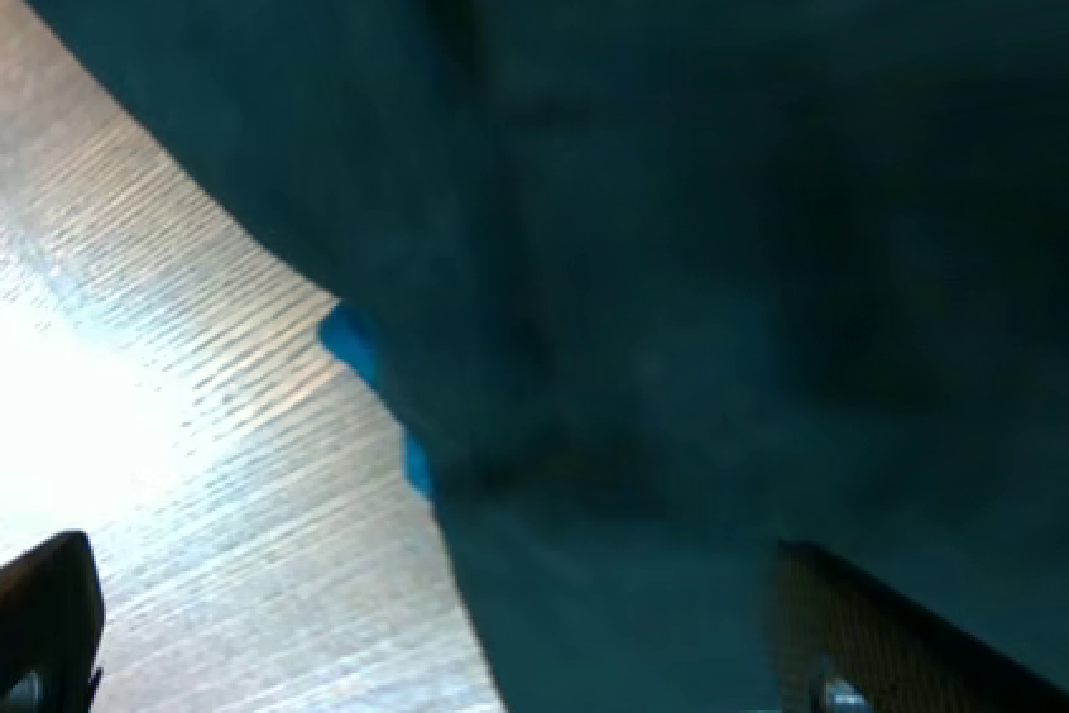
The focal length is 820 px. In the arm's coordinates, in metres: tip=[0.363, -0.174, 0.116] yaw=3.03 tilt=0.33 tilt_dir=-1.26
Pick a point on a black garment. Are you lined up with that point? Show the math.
Black garment: at (734, 115)
Spot straight below the gripper: (488, 433)
Error right in the image: about 0.033 m
Error up in the image: about 0.054 m
Image right, in the arm's axes = (cos(yaw), sin(yaw)) = (cos(3.03), sin(3.03)) = (-0.994, 0.111)
Image up, in the arm's axes = (-sin(yaw), cos(yaw)) = (-0.111, -0.994)
Move = error right * image right + error up * image up = 0.033 * (-0.994, 0.111) + 0.054 * (-0.111, -0.994) = (-0.039, -0.050) m
New position = tip + move = (0.363, -0.174) + (-0.039, -0.050) = (0.324, -0.224) m
Distance to move = sqrt((-0.039)^2 + (-0.050)^2) = 0.063 m
Lined up (within 0.02 m)? 0.063 >= 0.02, so no
